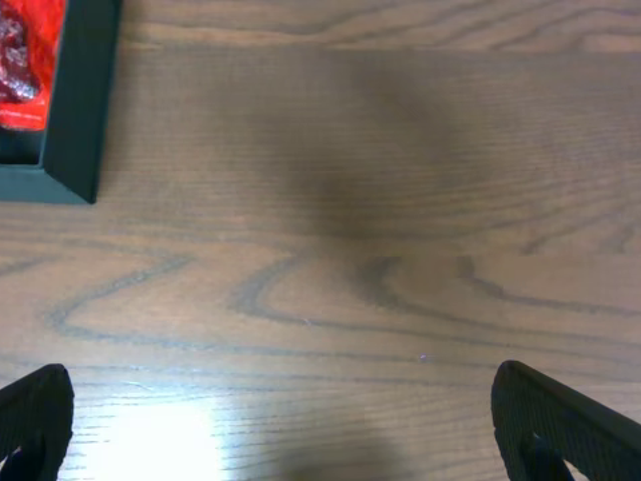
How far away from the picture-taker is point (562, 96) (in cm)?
39.0

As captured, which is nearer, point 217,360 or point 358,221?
point 217,360

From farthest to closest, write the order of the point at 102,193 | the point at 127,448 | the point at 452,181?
1. the point at 452,181
2. the point at 102,193
3. the point at 127,448

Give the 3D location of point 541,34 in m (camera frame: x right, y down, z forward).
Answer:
(0.193, -0.182, 0.400)

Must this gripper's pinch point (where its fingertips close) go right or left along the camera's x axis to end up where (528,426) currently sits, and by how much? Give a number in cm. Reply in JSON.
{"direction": "right", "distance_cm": 4.9}

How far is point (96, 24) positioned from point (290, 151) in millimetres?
176

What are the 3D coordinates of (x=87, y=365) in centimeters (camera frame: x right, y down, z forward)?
(-16.7, 9.0, 29.5)

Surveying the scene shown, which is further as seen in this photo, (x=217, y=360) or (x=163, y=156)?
(x=163, y=156)

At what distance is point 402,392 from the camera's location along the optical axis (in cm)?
32.3

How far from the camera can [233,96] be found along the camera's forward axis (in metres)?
0.35

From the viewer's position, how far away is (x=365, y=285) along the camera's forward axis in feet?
1.10

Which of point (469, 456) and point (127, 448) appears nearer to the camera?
point (127, 448)

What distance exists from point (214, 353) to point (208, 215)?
0.339 feet

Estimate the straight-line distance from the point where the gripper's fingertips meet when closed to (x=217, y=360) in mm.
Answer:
230

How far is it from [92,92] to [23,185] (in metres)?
0.09

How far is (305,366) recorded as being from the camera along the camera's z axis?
317 mm

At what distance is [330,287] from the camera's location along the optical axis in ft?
1.08

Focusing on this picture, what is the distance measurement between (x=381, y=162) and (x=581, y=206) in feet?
0.54

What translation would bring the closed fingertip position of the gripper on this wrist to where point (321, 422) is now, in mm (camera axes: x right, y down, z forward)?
(10, 96, 216)

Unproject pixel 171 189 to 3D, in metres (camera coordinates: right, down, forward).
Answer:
(-0.116, -0.040, 0.328)

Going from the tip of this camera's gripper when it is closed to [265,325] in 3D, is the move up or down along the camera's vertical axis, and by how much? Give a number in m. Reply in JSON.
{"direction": "down", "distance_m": 0.028}

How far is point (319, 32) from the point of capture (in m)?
0.37

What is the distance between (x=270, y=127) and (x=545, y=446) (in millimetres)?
307

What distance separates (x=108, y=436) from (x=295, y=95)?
295 millimetres

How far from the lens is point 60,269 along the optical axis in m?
0.30

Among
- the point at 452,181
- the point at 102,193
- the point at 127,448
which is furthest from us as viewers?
the point at 452,181

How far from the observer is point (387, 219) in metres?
0.35
